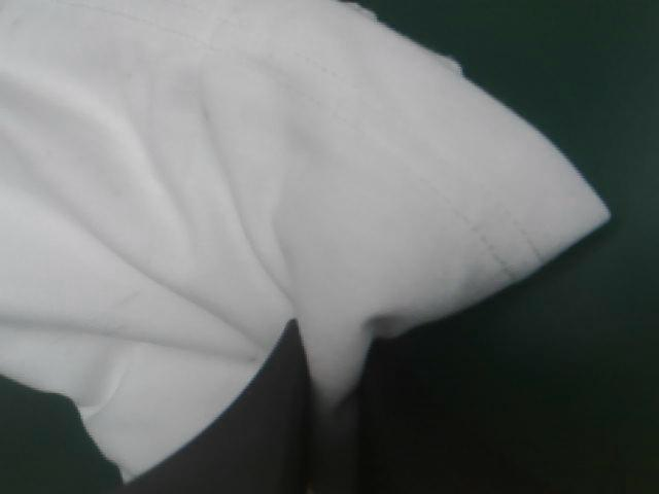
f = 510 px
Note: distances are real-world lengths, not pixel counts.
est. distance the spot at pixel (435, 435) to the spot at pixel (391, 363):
0.023 m
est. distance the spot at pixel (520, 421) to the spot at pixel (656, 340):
0.033 m
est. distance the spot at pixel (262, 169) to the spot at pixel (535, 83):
0.073 m
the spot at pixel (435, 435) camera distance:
0.074 m
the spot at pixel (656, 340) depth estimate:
0.100 m
